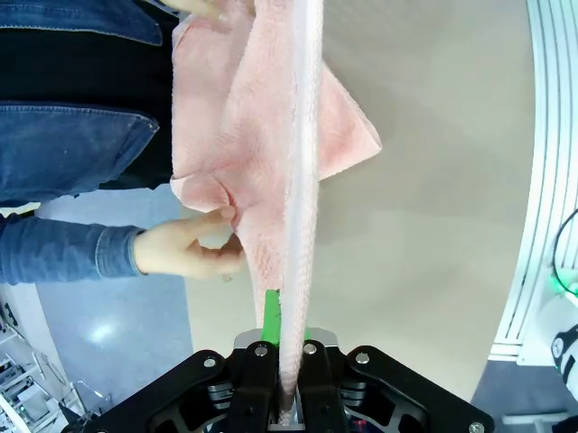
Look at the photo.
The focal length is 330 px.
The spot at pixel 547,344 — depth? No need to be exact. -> Roughly 21 in.
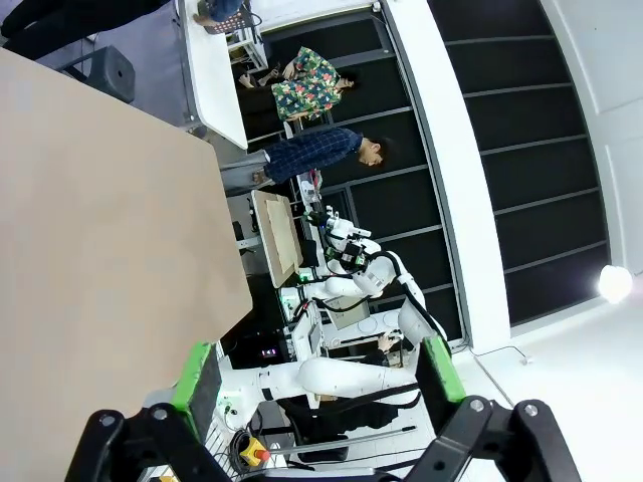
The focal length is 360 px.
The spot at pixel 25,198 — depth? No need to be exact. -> Roughly 15 in.
